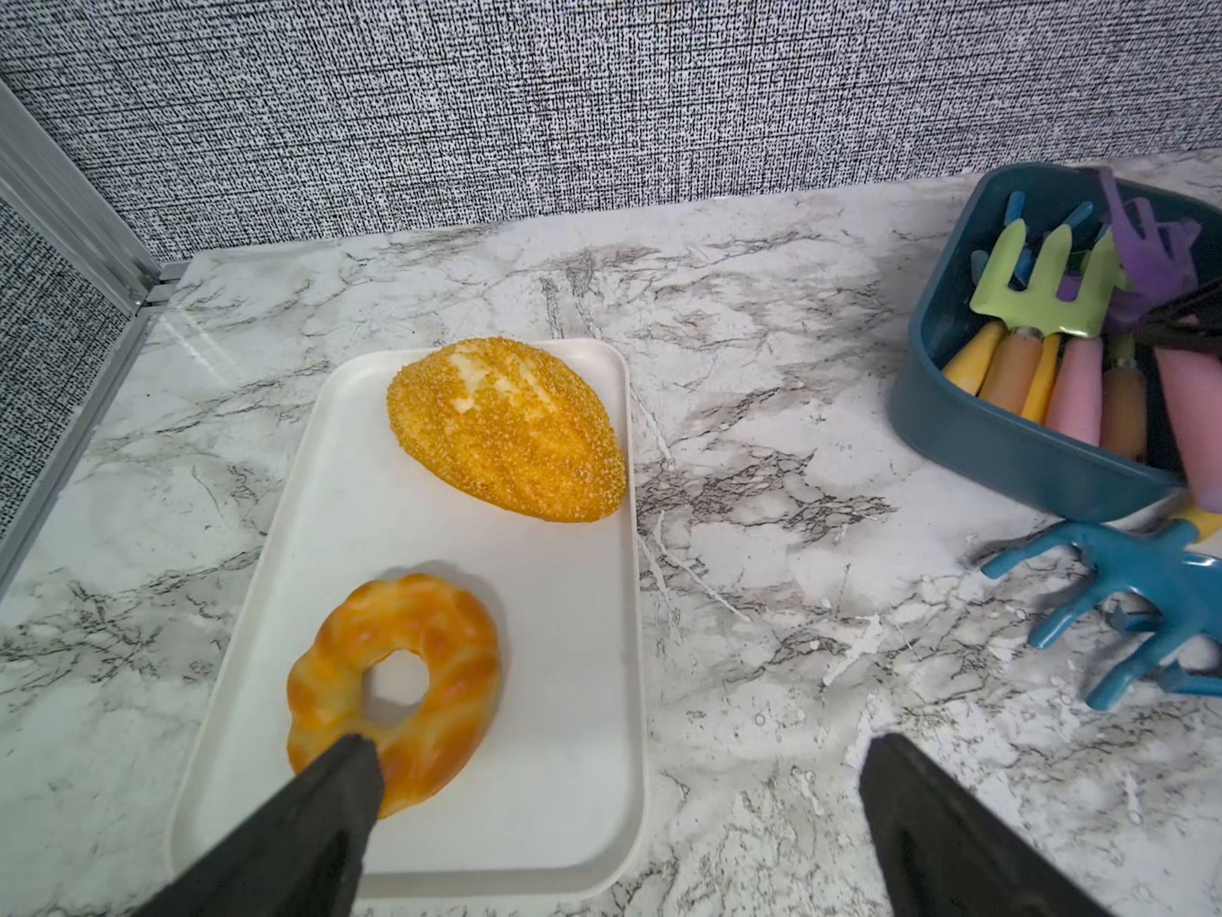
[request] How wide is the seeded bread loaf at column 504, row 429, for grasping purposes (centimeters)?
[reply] Somewhere near 8.9 centimeters.
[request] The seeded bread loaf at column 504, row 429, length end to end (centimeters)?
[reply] Looks like 15.5 centimeters.
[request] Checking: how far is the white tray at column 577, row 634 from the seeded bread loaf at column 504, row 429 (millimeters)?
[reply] Roughly 111 millimeters in a straight line.
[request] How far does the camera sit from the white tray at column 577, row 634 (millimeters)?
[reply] I'd say 273 millimeters.
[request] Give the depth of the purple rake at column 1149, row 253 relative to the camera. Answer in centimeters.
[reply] It's about 30.6 centimeters away.
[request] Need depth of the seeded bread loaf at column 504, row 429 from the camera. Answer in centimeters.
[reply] The camera is 28.3 centimeters from the seeded bread loaf at column 504, row 429.
